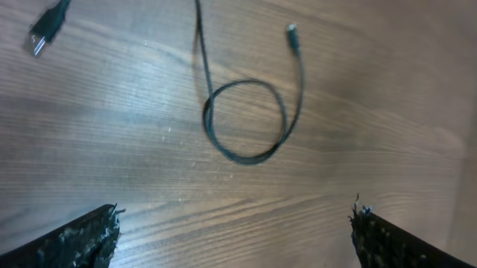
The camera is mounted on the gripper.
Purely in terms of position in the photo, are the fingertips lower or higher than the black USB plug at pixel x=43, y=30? lower
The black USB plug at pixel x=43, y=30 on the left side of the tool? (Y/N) Y
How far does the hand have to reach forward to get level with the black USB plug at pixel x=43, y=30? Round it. 14 centimetres
